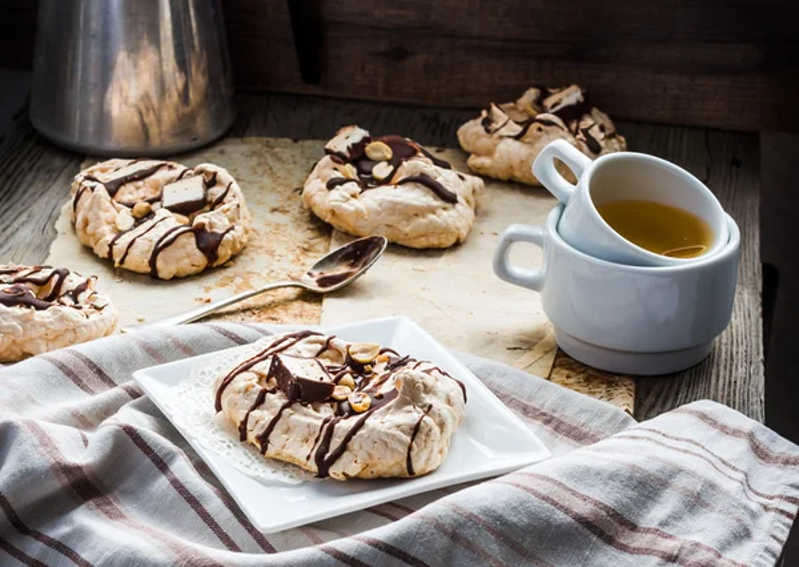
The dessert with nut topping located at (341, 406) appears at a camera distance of 26 in.
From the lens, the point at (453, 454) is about 26 in away.
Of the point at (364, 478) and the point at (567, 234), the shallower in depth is the point at (364, 478).
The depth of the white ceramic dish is 25 in.
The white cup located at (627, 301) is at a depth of 28 in.
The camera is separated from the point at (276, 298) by 32 in.
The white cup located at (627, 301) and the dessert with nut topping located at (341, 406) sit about 5 in from each other.
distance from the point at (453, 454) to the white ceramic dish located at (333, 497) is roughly 2 in
